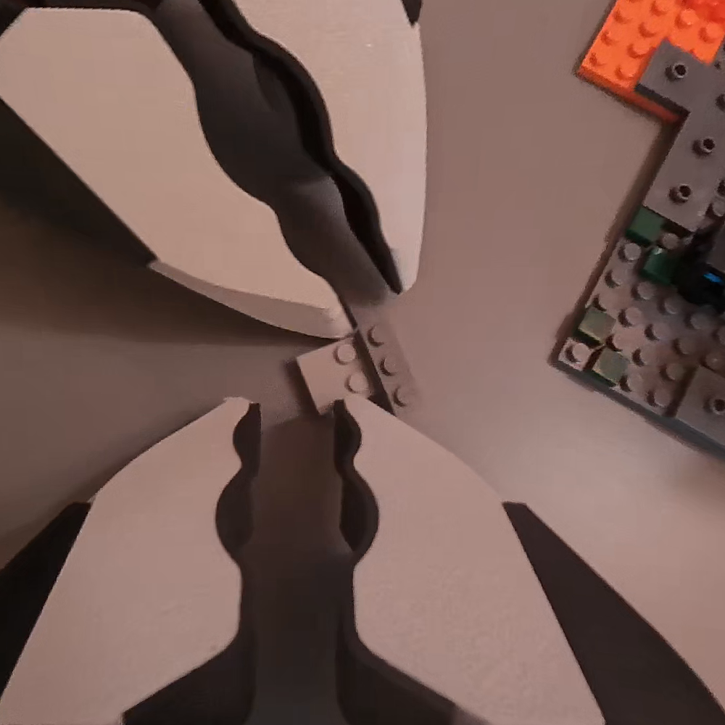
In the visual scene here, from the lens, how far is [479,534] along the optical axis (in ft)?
0.29

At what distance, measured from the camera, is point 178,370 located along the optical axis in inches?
5.85

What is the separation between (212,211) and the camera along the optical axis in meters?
0.12

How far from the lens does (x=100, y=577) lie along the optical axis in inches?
2.89

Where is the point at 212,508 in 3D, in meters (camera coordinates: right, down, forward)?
(-0.024, 0.024, 0.089)

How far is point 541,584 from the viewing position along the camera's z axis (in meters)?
0.08

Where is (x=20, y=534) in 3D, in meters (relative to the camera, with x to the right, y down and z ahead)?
(-0.085, 0.043, 0.131)

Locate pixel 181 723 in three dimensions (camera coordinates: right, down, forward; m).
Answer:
(-0.021, 0.042, 0.061)

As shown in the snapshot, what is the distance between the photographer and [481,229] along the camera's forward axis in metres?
0.17

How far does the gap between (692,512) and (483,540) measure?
10.0 centimetres

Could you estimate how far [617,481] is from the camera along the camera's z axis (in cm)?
15.9

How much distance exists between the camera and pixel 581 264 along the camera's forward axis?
0.17 m

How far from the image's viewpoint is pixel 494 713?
2.41 inches
